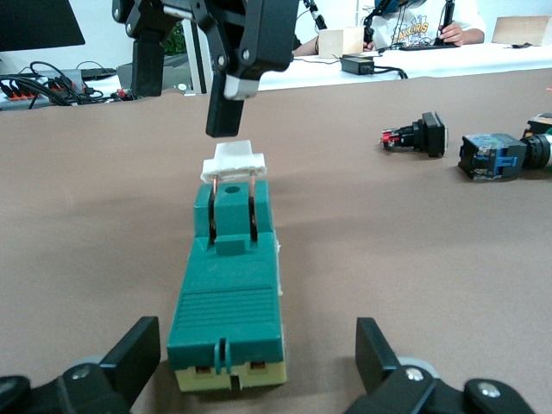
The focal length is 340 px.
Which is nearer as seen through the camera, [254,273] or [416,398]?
[416,398]

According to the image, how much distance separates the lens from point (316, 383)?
0.135 m

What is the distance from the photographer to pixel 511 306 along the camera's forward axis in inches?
6.48

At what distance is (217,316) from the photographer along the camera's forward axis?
0.131m

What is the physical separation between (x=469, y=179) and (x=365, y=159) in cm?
9.6

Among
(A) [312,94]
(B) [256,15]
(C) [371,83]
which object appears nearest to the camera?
(B) [256,15]

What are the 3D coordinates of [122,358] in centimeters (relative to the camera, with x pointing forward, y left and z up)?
(11.6, 5.5, -5.1)

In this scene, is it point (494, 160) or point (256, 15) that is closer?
point (256, 15)

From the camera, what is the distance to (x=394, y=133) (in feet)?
1.162

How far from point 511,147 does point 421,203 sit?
0.312ft

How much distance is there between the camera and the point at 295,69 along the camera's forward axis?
0.981 metres

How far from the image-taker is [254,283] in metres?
0.145

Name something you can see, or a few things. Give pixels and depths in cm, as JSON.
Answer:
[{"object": "load switch", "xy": [228, 285], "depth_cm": 14.5}]

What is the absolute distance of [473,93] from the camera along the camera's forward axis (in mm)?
561

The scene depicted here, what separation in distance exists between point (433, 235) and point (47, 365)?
0.738ft

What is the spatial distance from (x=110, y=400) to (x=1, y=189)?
34.1 centimetres

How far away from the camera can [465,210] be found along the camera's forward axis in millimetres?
244

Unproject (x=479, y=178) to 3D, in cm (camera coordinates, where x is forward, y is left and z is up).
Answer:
(28.7, -17.4, 2.8)
